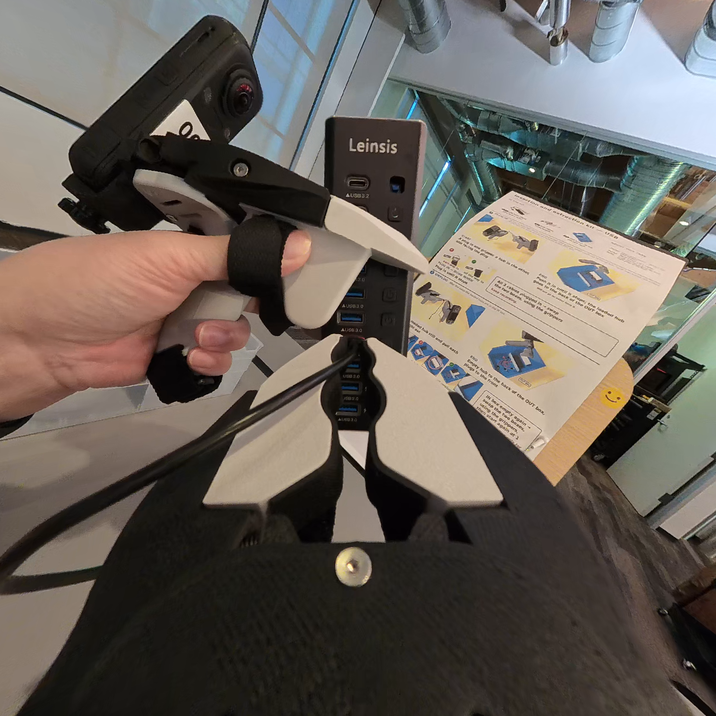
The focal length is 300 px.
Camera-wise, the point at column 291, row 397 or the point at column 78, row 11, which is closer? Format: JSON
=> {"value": "point at column 291, row 397"}
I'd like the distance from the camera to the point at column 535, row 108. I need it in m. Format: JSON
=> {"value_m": 2.27}
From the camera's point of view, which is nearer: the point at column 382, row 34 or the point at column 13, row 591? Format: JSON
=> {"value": "point at column 13, row 591"}
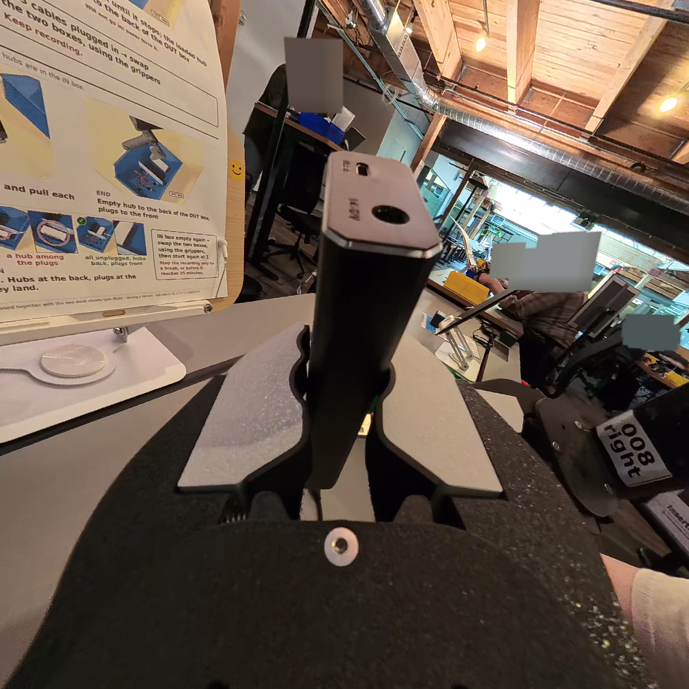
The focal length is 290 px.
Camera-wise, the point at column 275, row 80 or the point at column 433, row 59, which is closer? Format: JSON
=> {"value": "point at column 275, row 80"}
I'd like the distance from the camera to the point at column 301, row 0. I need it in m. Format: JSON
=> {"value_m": 4.22}
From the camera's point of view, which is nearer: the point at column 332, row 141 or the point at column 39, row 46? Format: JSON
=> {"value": "point at column 39, row 46"}
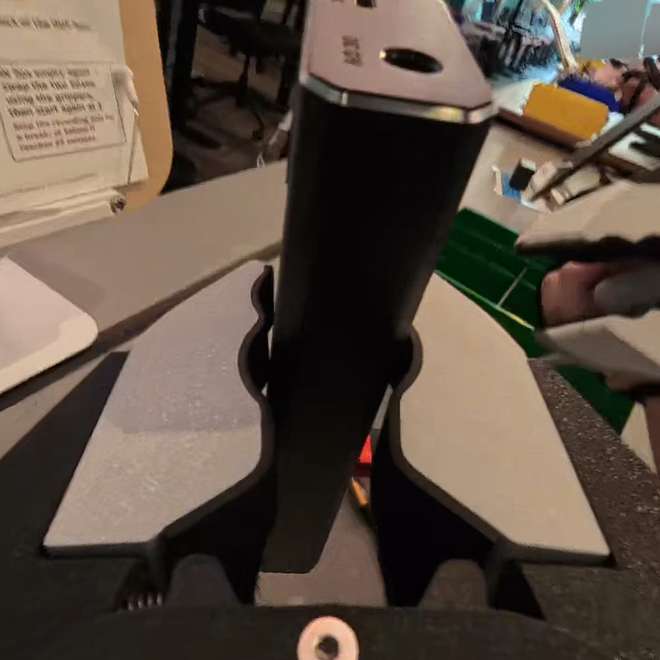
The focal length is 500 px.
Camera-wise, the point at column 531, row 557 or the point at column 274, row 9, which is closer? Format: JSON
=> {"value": "point at column 531, row 557"}
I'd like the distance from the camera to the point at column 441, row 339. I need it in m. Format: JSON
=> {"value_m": 0.10}
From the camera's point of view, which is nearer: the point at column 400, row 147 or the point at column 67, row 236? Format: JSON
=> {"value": "point at column 400, row 147"}
